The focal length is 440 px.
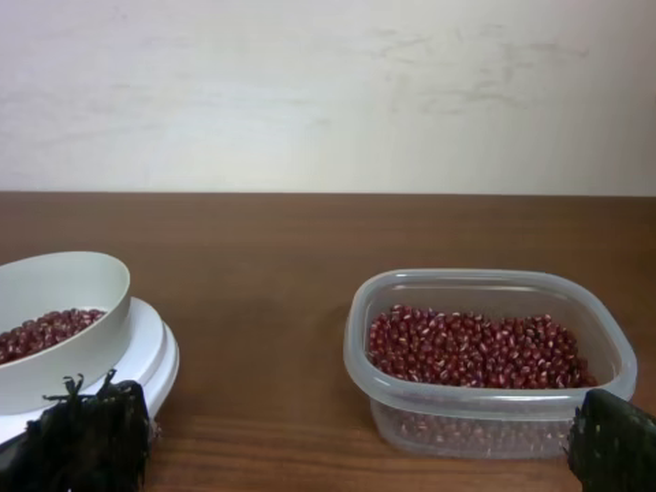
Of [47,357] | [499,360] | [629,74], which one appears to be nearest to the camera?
[47,357]

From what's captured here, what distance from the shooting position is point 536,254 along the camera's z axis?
1.512 feet

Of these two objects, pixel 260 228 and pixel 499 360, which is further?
pixel 260 228

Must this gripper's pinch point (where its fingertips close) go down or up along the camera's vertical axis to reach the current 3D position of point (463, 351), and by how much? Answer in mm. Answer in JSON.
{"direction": "down", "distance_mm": 34}

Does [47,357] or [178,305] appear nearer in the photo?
[47,357]

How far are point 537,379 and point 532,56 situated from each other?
420 mm

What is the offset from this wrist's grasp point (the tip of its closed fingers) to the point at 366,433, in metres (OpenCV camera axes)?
(0.018, 0.087, 0.191)

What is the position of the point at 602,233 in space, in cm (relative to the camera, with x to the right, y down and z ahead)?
(32.3, -1.5, 49.4)

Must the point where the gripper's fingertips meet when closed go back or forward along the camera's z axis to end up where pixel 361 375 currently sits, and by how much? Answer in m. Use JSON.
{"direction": "forward", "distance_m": 0.141}

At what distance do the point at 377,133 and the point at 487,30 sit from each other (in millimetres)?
179

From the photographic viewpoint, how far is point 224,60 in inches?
22.35

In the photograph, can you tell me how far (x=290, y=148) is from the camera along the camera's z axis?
611 mm

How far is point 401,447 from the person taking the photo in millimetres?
270

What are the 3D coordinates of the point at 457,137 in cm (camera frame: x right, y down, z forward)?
(17.2, -14.4, 57.4)

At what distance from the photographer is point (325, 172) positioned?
2.039ft

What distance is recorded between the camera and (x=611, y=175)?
56.9 centimetres

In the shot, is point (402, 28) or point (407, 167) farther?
point (407, 167)

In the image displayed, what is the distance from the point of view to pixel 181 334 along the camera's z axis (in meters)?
0.386

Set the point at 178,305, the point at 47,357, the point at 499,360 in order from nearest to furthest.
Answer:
the point at 47,357 → the point at 499,360 → the point at 178,305

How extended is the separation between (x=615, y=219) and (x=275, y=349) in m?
0.448

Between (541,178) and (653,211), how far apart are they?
145 mm

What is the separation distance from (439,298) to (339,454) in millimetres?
123

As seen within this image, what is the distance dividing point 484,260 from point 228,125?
37.7 centimetres

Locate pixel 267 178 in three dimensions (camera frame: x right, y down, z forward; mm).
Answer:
(-84, -95, 636)

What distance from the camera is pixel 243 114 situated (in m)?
0.597

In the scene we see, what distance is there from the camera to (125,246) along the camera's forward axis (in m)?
0.526

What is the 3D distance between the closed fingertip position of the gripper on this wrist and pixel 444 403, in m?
0.140
